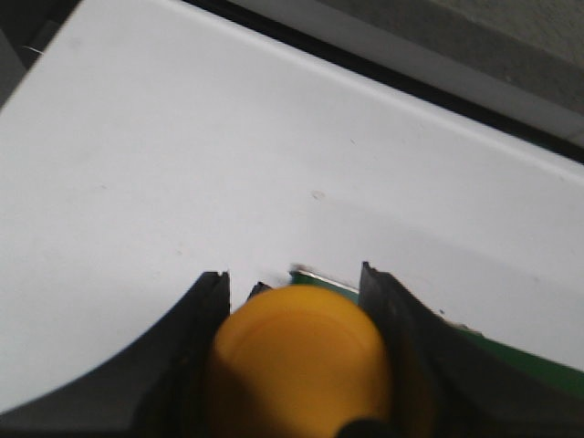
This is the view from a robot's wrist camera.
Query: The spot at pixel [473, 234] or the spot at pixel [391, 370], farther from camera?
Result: the spot at pixel [473, 234]
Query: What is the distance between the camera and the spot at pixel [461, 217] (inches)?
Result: 13.7 in
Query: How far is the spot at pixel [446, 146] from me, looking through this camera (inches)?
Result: 14.4 in
